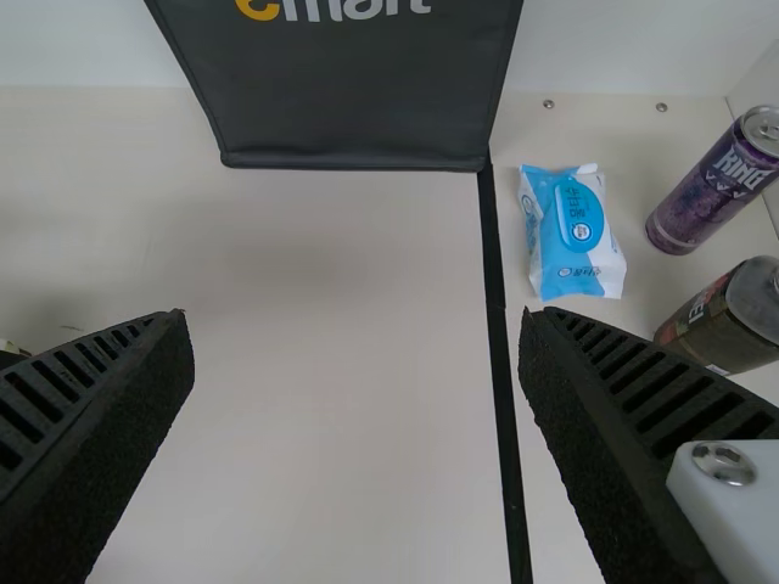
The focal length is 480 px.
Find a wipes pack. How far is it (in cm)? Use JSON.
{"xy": [577, 258], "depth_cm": 44.0}
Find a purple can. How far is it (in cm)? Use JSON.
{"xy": [739, 164], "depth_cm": 37.9}
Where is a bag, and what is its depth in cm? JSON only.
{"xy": [307, 84], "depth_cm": 44.0}
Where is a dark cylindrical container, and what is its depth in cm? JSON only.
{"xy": [726, 329], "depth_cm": 35.2}
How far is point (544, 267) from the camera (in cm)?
44.3
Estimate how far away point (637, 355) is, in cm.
8.7
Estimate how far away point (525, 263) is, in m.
0.494
